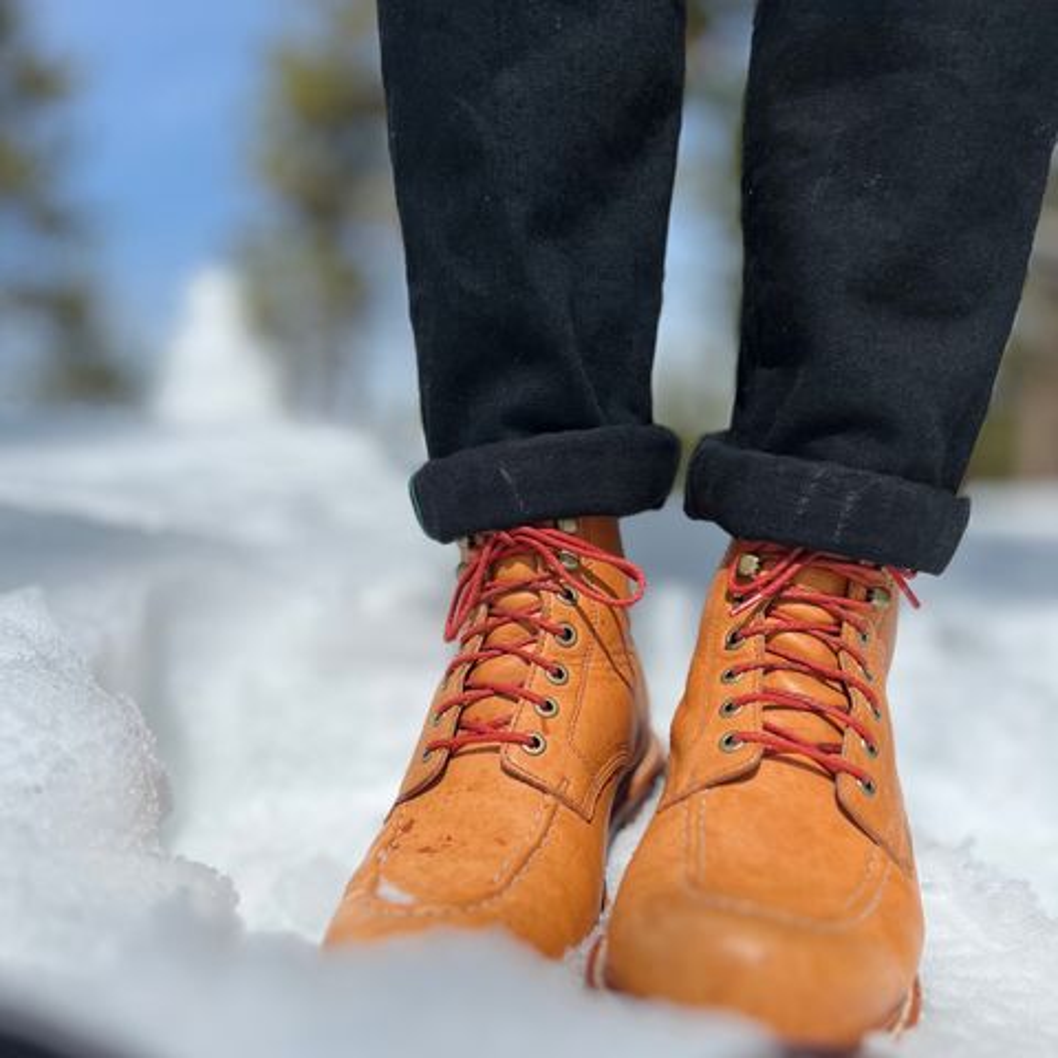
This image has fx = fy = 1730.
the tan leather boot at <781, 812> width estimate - 9.6 cm.
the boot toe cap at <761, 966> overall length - 10.9 cm.
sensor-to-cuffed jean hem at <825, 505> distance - 72.9 cm.
